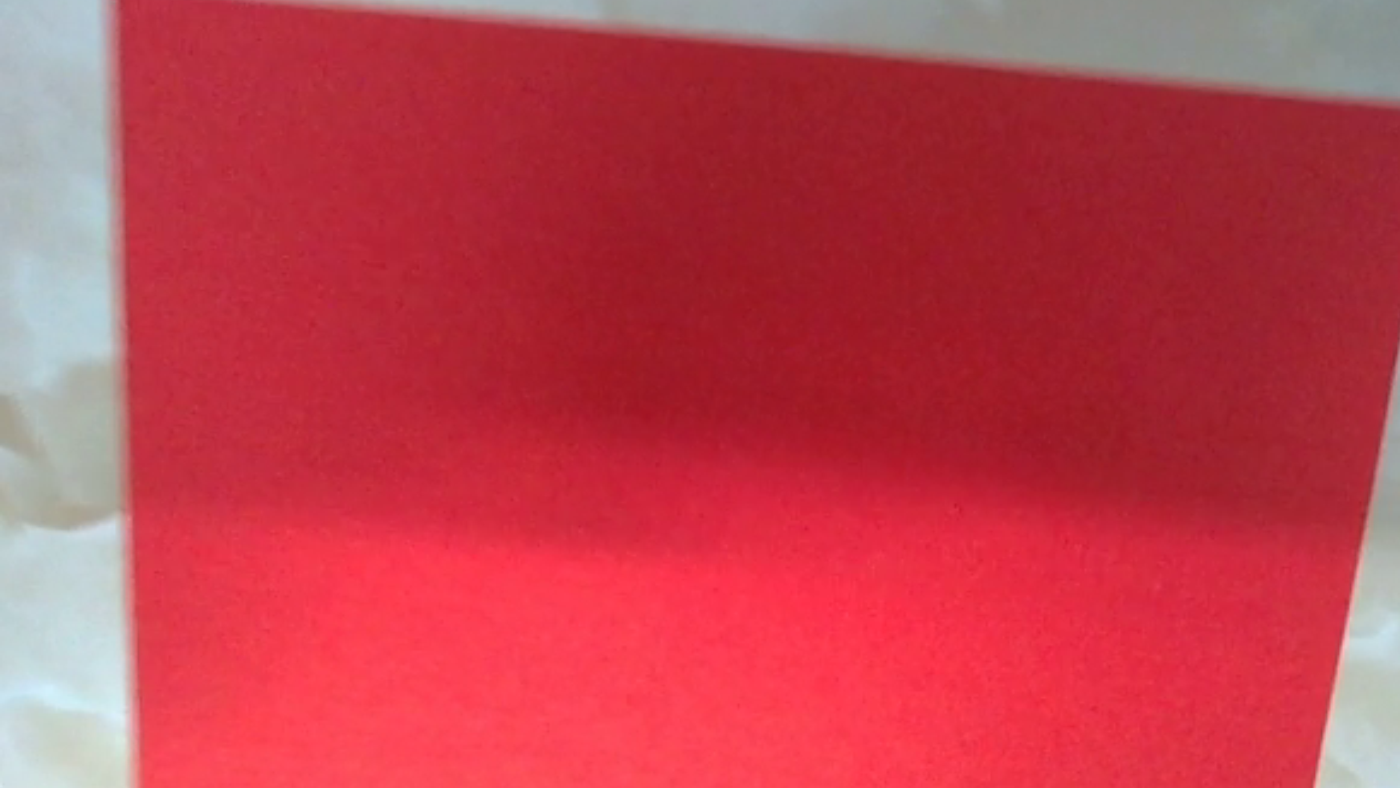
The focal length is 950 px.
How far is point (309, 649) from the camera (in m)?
0.15
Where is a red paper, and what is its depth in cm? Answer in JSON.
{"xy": [753, 507], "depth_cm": 14.4}
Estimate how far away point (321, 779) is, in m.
0.15
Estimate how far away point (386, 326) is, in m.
0.14
